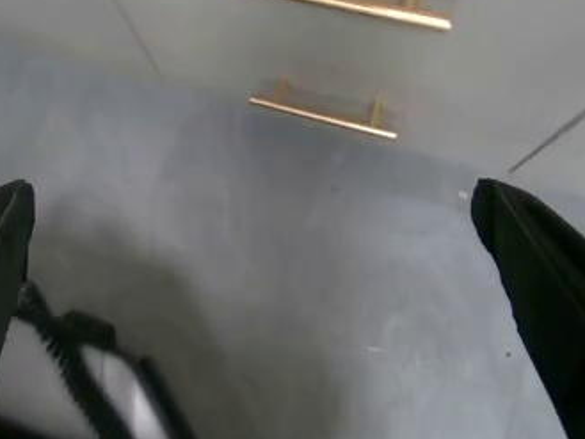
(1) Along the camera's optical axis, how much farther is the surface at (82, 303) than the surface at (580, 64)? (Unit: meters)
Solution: about 0.349m
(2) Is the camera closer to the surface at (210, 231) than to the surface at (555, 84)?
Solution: no
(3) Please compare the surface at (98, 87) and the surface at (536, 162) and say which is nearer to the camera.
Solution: the surface at (536, 162)
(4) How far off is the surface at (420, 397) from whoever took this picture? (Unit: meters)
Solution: about 0.742m
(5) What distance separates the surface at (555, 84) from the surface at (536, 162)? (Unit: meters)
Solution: about 0.167m
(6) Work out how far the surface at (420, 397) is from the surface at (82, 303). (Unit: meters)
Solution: about 0.455m
